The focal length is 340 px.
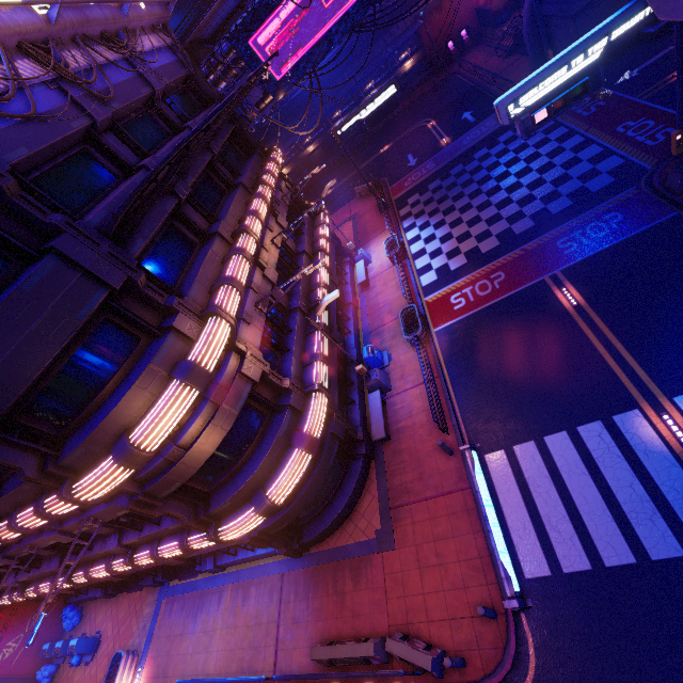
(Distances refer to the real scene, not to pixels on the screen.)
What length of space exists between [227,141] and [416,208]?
13874mm

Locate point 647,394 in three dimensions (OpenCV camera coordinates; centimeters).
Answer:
(952, 164, 1063)

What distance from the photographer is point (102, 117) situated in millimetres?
10680

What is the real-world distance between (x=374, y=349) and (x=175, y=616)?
16.6 meters

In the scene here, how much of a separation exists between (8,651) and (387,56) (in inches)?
2390

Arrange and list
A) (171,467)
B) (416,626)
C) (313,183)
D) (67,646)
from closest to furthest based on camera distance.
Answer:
(171,467), (416,626), (67,646), (313,183)

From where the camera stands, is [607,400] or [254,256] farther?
[254,256]

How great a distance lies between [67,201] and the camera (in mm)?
9352

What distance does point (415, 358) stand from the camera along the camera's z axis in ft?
55.9

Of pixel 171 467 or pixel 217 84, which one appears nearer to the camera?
pixel 171 467

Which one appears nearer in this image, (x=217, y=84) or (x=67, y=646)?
(x=67, y=646)

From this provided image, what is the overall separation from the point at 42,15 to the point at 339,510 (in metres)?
18.1

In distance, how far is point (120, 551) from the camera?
1387cm

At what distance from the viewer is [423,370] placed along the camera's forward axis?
14.7 meters

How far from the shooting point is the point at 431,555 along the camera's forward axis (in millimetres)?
11547

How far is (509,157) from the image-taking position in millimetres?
22312

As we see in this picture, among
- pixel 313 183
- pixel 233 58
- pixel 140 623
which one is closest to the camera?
pixel 140 623

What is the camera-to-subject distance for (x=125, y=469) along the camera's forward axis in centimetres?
855

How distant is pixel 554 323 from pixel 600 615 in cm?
947

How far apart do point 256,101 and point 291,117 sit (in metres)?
23.4

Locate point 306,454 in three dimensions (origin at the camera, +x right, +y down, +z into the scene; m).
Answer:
(-1.17, 3.80, 11.54)

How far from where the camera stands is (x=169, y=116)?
14.5 meters

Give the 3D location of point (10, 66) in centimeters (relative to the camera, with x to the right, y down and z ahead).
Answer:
(-831, -689, 856)
